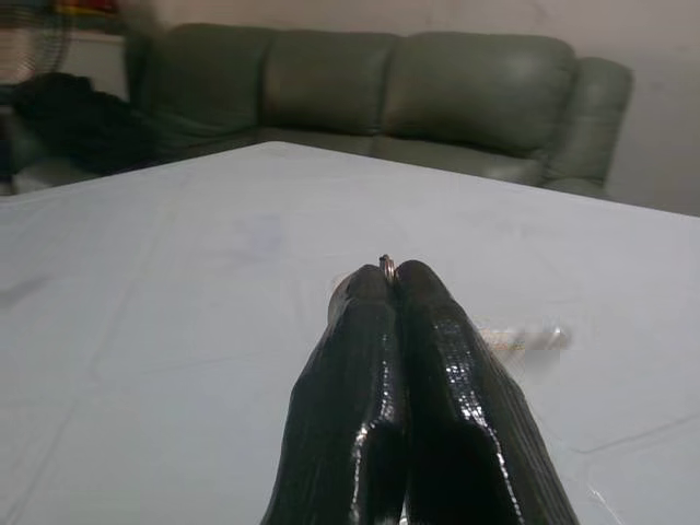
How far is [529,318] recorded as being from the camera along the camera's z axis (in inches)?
11.56

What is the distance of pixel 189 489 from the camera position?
0.165 metres

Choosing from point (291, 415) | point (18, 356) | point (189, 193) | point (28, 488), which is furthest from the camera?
point (189, 193)

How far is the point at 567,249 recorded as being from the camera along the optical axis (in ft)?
1.352

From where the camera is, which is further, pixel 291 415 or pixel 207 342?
pixel 207 342

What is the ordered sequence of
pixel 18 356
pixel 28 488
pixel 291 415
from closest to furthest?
pixel 291 415 → pixel 28 488 → pixel 18 356

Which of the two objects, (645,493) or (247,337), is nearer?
(645,493)

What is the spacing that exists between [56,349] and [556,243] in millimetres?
406

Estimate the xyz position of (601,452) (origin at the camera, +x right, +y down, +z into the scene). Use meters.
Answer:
(0.113, 0.088, 0.197)

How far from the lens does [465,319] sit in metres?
0.072

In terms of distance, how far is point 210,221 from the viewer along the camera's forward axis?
1.364 ft

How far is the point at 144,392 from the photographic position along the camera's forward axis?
0.684 feet

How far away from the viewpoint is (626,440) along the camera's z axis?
20.4 centimetres

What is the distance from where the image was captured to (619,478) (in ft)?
0.605

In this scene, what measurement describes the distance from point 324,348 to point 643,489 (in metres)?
0.185

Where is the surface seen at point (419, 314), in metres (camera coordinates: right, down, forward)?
(0.011, 0.010, 0.072)

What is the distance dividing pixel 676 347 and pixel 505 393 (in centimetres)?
28.5

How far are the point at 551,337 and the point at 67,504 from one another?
0.257m

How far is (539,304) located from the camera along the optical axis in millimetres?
313

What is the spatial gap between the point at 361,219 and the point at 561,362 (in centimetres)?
24.2

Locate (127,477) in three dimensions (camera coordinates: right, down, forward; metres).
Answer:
(-0.084, 0.084, 0.168)

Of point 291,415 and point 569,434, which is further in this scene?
point 569,434
